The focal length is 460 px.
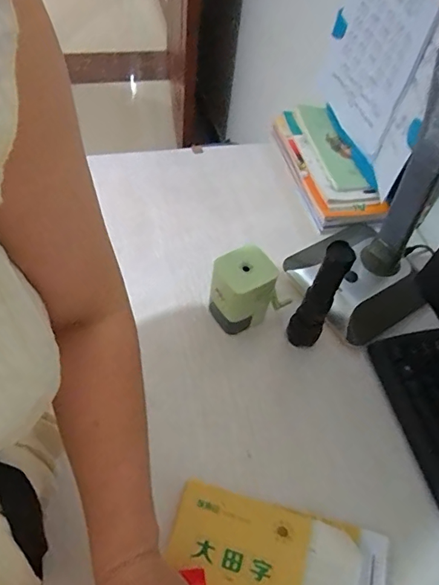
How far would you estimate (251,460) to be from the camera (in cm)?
51.9

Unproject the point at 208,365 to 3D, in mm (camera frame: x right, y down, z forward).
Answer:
(-14, 92, 578)

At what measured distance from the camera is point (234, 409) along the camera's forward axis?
1.811ft

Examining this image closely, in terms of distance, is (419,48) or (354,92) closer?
(419,48)

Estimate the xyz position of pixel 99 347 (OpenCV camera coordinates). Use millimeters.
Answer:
(-88, 41, 337)

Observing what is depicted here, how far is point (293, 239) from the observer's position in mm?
703

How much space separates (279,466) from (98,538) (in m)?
0.240

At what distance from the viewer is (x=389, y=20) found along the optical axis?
0.607 m

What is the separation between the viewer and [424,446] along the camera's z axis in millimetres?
534

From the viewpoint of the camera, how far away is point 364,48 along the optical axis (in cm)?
67.2

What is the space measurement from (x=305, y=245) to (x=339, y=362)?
19.8 cm

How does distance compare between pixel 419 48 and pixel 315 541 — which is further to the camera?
pixel 419 48

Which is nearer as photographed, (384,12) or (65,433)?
(65,433)

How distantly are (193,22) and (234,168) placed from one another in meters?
0.748

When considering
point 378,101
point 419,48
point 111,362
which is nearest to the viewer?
point 111,362

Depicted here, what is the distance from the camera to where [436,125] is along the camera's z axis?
42.9cm

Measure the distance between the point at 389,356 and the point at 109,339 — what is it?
0.394m

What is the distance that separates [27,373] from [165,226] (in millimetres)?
473

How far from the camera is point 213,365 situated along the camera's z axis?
579 millimetres

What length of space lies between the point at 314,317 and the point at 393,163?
28.2 centimetres

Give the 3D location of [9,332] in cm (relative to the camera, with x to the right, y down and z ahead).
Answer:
(-11.3, 2.2, 24.6)

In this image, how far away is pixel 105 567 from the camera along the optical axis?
1.101 ft

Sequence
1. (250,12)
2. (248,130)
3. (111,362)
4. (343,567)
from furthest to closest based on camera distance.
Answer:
(248,130), (250,12), (343,567), (111,362)
